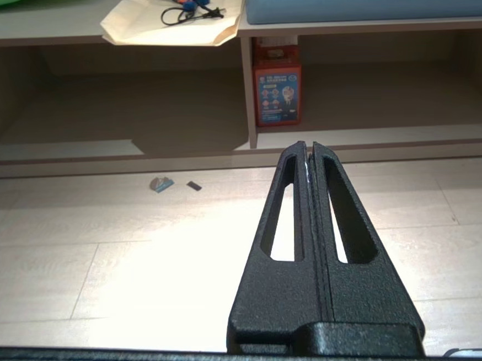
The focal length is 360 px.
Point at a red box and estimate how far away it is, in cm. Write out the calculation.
Position in the image: (276, 59)
Edge pixels: (277, 47), (277, 125)
Span in pixels = 125 - 47 = 78 px
Real span ~ 22.9 cm
Distance = focal length * real span / span in pixels = 360 * 22.9 / 78 = 105.7 cm
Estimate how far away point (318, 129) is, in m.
1.099
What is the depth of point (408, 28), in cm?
82.4
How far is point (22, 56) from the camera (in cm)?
120.2
